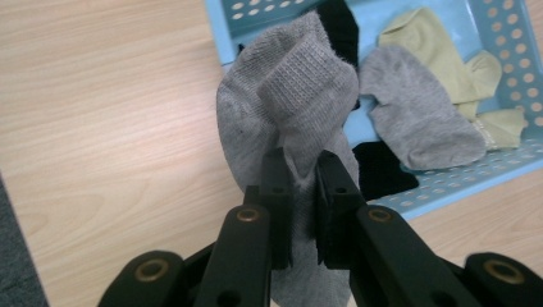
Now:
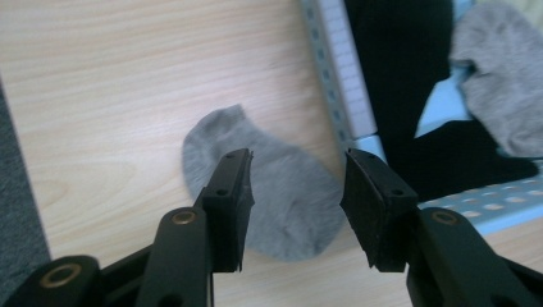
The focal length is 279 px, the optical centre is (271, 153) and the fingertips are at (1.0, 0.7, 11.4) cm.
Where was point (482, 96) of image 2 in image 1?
[386, 121]
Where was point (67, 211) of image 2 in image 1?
[49, 237]
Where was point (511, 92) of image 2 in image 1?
[406, 118]
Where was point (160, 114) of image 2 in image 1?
[123, 153]
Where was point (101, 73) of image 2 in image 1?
[70, 123]
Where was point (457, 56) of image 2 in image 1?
[363, 91]
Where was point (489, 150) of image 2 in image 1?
[393, 165]
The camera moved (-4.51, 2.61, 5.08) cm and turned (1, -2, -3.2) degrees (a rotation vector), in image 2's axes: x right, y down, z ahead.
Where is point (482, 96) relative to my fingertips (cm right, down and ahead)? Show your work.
Match in image 1: (386, 121)
Lens distortion: small
Corrected for the turn = (386, 121) rotated by (-1, 2, 3.2) degrees = (399, 132)
Parallax in x = 399 - 482 = -83 px
Pixels from centre = 399 - 271 = 128 px
Depth = (focal length * move right - pixels from centre * move ahead) / parallax = (279 * (-4.51) - 128 * 5.08) / (-83) = (-1258.29 - 650.24) / (-83) = -1908.53 / (-83) = 23.0 cm
Right of the camera ≈ 17.6 cm
Down from the camera ≈ -4.8 cm
Offset = (right, down, depth) - fingertips = (17.6, -4.8, 23.0) - (1.0, 0.7, 11.4) = (16.6, -5.5, 11.6) cm
Would the fingertips close on that exact spot? no
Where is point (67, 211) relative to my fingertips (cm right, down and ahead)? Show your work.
Match in image 1: (49, 237)
Lens distortion: small
Corrected for the turn = (49, 237) rotated by (-1, 2, 3.2) degrees = (59, 228)
Parallax in y = 228 - 211 = 17 px
Pixels from centre = 228 - 153 = 75 px
Depth = (focal length * move down - pixels from centre * move ahead) / parallax = (279 * 2.61 - 75 * 5.08) / 17 = (728.19 - 381) / 17 = 347.19 / 17 = 20.4 cm
Right of the camera ≈ -15.1 cm
Down from the camera ≈ 4.3 cm
Offset = (right, down, depth) - fingertips = (-15.1, 4.3, 20.4) - (1.0, 0.7, 11.4) = (-16.1, 3.6, 9.0) cm
Would the fingertips close on that exact spot? no
